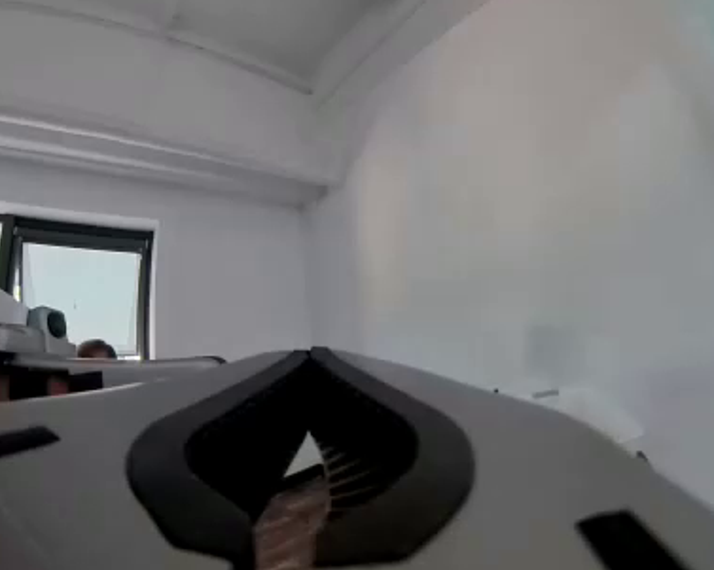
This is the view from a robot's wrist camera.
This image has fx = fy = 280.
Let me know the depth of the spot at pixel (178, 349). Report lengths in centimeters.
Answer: 146.4 centimeters
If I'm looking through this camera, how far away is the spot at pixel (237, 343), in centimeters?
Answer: 171.5 centimeters
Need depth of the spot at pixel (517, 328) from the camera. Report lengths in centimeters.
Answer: 108.8 centimeters
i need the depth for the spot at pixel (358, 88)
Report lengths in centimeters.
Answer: 163.7 centimeters
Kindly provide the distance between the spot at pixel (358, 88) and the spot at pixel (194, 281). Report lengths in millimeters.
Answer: 1656 millimeters
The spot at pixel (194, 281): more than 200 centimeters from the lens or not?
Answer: no
